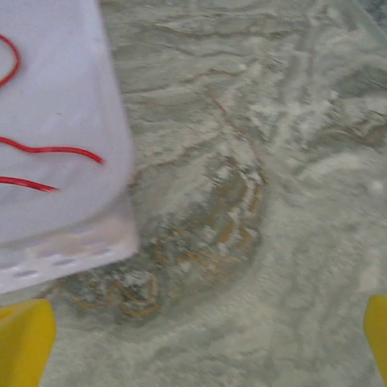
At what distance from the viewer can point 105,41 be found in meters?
0.100

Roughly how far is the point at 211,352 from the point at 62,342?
0.209 feet

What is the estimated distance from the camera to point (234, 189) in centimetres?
17.0

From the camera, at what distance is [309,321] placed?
14.0 cm

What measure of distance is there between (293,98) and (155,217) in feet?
0.387

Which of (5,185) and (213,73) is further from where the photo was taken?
(213,73)

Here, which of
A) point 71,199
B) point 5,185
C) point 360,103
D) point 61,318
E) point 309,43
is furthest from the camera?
point 309,43

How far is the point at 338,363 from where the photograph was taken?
132 millimetres

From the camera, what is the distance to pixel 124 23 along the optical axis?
0.760 ft

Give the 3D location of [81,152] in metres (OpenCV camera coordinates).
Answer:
(-0.061, -0.022, 0.175)

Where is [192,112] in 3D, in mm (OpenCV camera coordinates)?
(-1, -50, 195)

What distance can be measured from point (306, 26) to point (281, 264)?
0.188 m

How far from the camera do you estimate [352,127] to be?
19.1 centimetres

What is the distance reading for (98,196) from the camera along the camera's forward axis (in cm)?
7.5

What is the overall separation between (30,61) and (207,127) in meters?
0.124

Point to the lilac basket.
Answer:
[69,234]

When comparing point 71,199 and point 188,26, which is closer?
point 71,199

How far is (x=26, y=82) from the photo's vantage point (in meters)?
0.199
